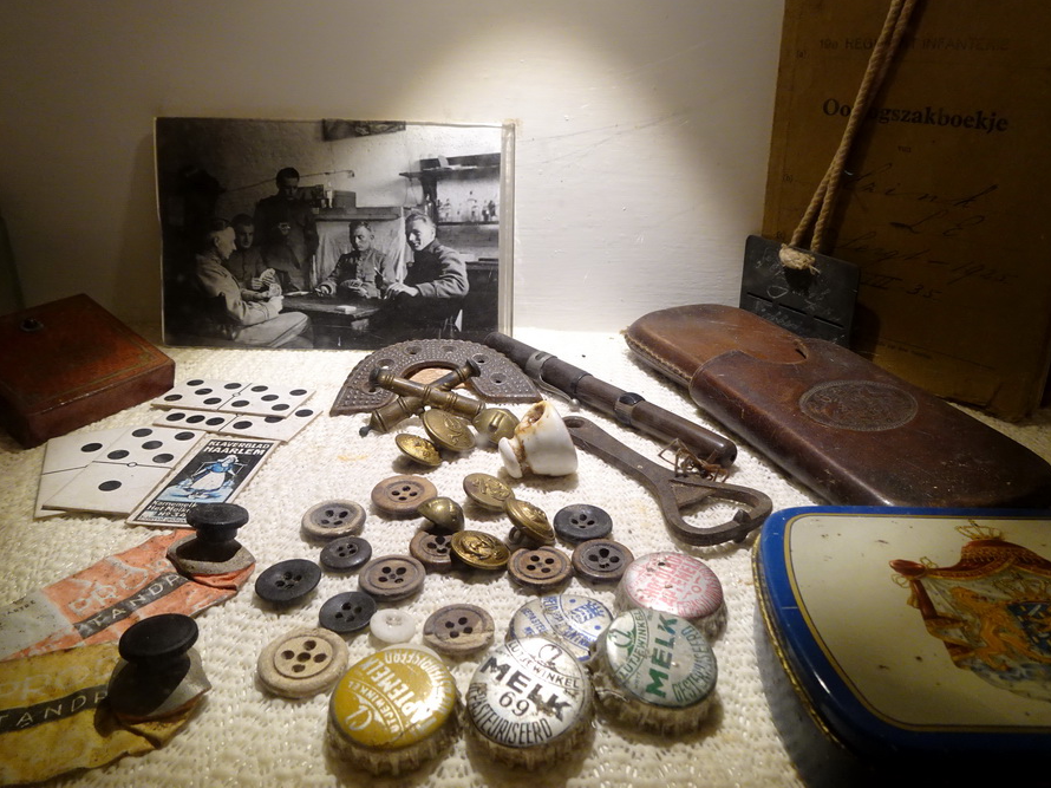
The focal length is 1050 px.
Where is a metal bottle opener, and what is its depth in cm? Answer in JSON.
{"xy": [676, 487], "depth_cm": 36.3}
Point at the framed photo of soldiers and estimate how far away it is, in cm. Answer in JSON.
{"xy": [332, 230], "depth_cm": 46.1}
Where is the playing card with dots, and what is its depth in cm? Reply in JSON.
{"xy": [126, 470], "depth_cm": 37.1}
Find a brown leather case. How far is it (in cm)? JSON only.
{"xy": [840, 417], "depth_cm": 37.5}
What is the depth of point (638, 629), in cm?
28.9
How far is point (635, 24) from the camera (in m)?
0.443
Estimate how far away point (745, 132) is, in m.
0.457
